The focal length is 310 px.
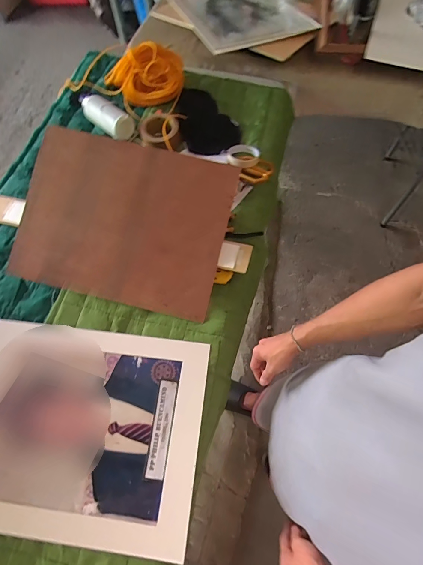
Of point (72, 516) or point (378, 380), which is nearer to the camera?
point (378, 380)

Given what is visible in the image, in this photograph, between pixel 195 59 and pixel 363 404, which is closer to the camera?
pixel 363 404

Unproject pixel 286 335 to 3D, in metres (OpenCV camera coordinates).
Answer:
(0.130, 0.091, 0.536)

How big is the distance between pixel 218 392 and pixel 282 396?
0.431ft

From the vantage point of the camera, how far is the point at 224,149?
33.11 inches

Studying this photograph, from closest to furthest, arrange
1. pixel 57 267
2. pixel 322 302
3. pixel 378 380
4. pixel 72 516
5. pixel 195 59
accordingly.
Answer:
pixel 378 380
pixel 72 516
pixel 57 267
pixel 195 59
pixel 322 302

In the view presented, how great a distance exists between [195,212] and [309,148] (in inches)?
57.56

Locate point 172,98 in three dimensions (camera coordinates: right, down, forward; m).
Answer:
(-0.116, -0.545, 0.918)

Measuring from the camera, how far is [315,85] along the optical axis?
1.02m

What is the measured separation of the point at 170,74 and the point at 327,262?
3.557 ft

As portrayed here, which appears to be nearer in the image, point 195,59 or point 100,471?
point 100,471

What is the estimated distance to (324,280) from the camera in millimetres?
1520

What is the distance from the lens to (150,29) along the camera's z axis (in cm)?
102.8

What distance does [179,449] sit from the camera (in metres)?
0.57

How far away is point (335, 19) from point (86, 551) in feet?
5.29

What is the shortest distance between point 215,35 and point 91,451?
118.3 centimetres

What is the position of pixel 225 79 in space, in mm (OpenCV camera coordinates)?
(46, -658, 1001)

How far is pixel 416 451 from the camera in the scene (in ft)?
0.78

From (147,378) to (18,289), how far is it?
0.38 meters

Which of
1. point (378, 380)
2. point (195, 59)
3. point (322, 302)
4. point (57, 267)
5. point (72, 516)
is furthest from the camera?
point (322, 302)

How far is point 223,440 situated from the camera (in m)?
1.21

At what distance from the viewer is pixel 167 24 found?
1.00 metres

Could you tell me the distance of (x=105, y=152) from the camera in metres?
0.67
